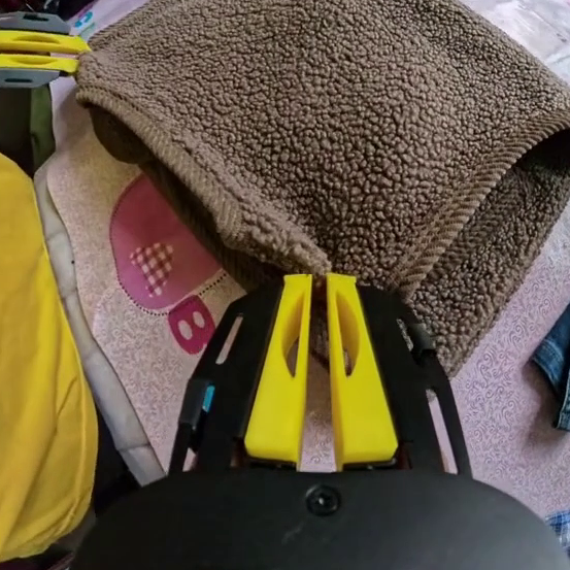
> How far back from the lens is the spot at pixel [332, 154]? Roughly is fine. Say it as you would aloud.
one hundred eighty-three millimetres
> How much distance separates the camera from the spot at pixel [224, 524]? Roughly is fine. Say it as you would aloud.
forty-three millimetres
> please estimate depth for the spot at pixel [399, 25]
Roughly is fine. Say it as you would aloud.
one hundred seventy-four millimetres
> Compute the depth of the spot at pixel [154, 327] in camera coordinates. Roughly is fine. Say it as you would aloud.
two hundred forty-eight millimetres
